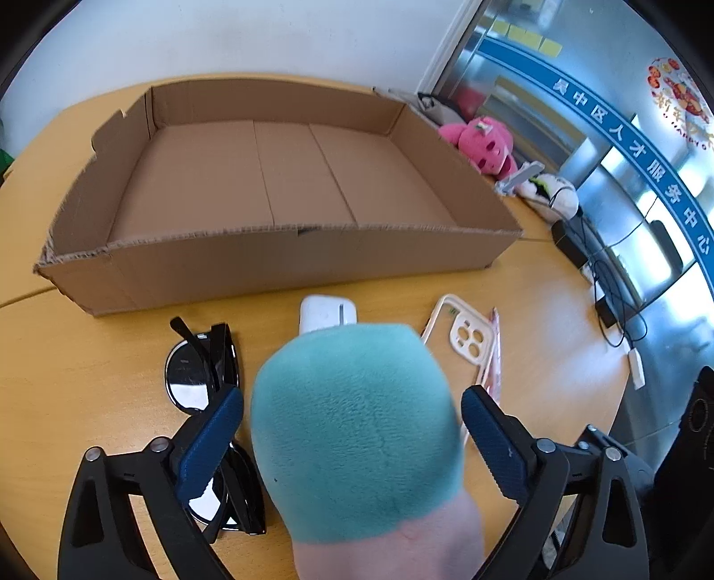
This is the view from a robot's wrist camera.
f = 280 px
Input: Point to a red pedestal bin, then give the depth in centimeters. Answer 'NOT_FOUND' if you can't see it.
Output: NOT_FOUND
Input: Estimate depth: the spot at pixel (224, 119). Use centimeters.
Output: 32.5
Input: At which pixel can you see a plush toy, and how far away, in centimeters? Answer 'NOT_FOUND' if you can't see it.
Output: (357, 428), 10.5 centimeters
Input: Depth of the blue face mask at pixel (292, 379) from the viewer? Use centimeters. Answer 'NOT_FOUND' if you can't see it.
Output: NOT_FOUND
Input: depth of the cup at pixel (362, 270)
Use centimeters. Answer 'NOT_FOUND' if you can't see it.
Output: NOT_FOUND
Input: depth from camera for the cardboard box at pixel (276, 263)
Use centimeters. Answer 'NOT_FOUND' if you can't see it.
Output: 17.3
